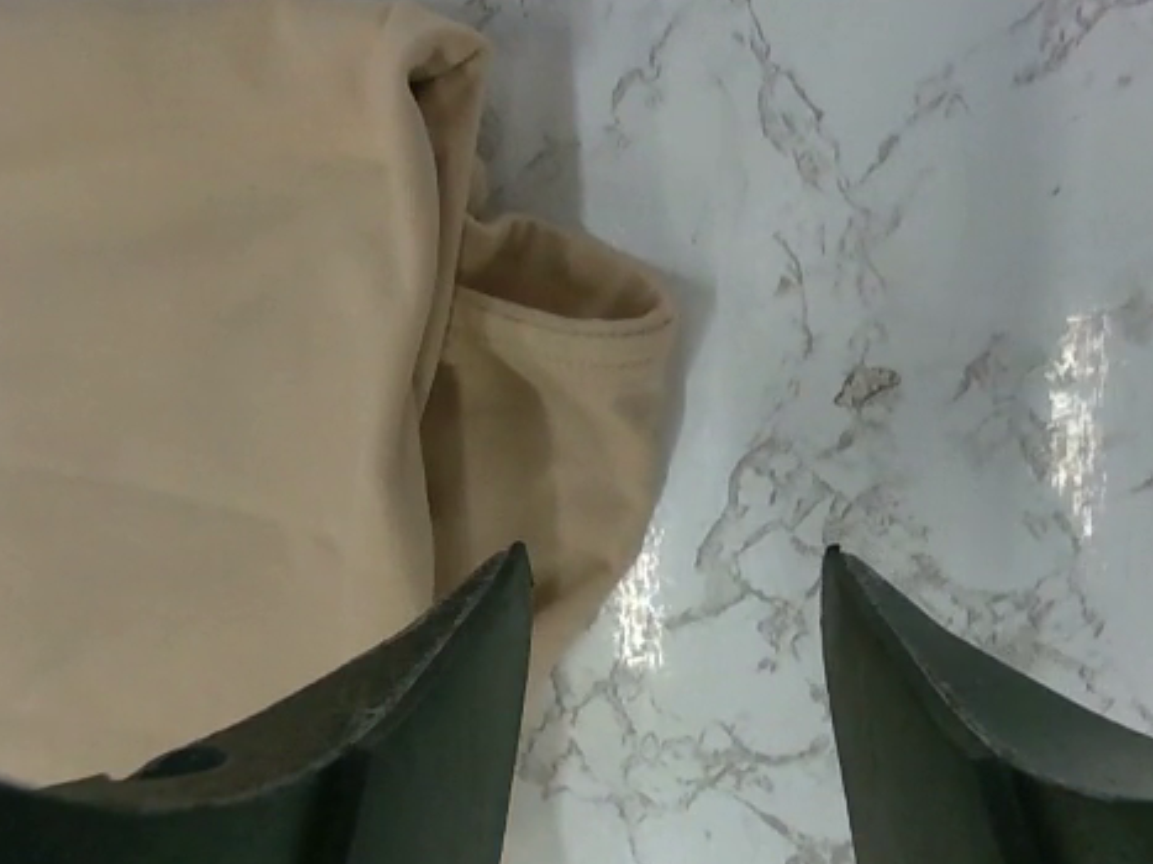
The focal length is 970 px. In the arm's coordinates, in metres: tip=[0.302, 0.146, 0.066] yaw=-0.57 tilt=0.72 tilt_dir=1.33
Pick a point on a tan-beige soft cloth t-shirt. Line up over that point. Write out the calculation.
Tan-beige soft cloth t-shirt: pixel (238, 393)
Going straight down, the gripper lands at: (750, 490)
Gap right in the picture ≈ -0.100 m
Gap up in the picture ≈ 0.021 m
Picture right, in the arm's axes = (cos(yaw), sin(yaw)) = (cos(-0.57), sin(-0.57)) = (0.842, -0.540)
Picture up, in the arm's axes = (-sin(yaw), cos(yaw)) = (0.540, 0.842)
Move = gap right × picture right + gap up × picture up = -0.100 × (0.842, -0.540) + 0.021 × (0.540, 0.842) = (-0.073, 0.072) m
Target = tip + move = (0.302, 0.146) + (-0.073, 0.072) = (0.229, 0.218) m
Length of the move = √((-0.073)² + 0.072²) = 0.103 m
Lined up before moving (within 0.02 m)? 0.103 ≥ 0.02, so no
